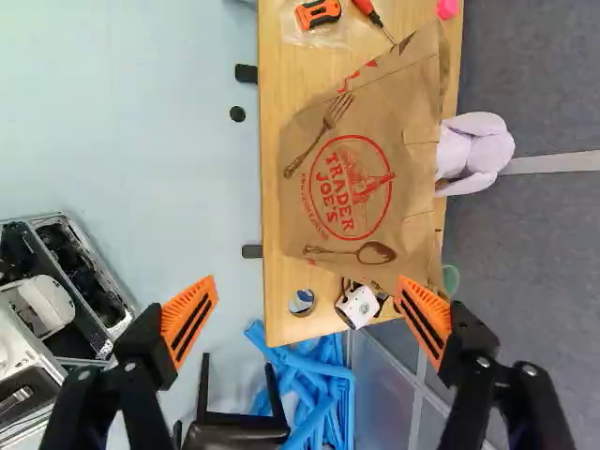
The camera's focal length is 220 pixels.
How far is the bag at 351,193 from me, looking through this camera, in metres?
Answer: 0.398
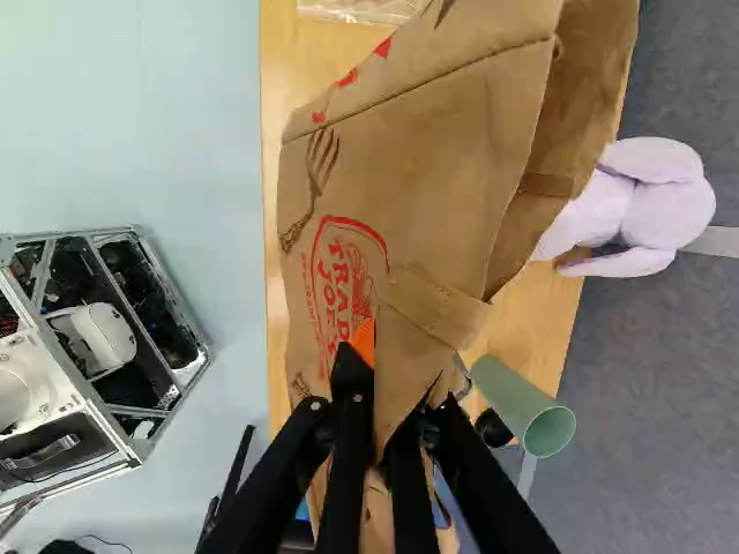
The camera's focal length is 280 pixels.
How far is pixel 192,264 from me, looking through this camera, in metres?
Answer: 1.038
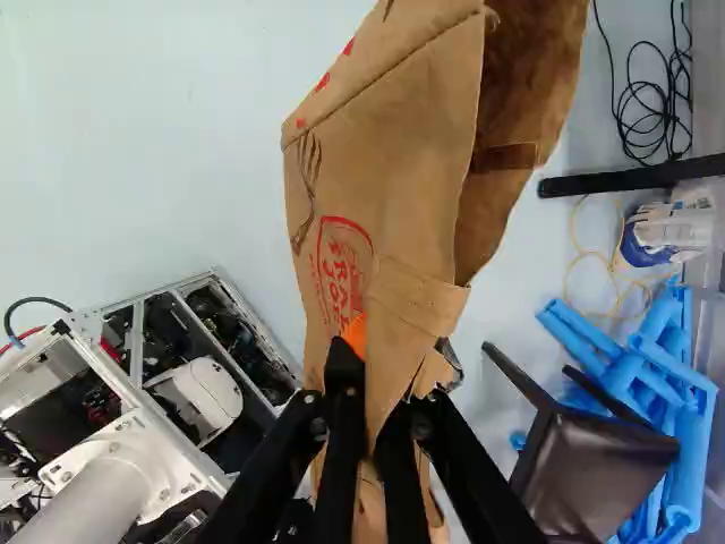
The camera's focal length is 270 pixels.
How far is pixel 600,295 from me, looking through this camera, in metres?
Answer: 1.082
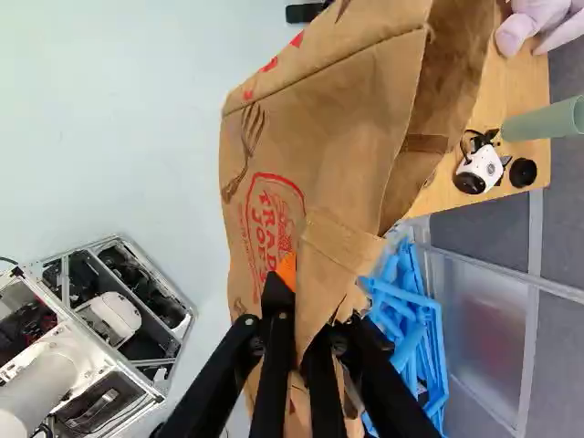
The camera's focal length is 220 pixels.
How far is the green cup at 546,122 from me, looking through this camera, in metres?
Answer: 0.512
